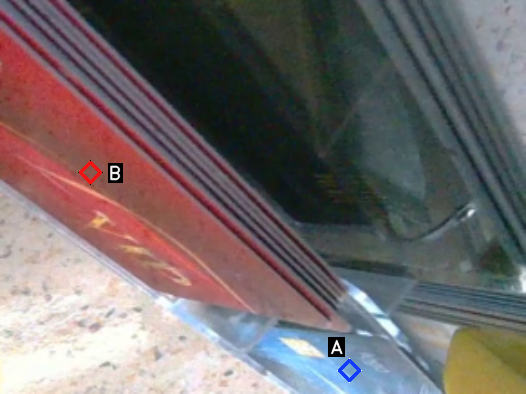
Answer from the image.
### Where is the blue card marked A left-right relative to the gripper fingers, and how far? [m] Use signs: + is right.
0.033

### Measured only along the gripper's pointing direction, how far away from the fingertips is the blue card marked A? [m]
0.029

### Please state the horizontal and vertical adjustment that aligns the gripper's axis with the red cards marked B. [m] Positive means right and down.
(-0.020, -0.034)

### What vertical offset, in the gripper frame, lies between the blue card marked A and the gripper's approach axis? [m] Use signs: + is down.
0.037

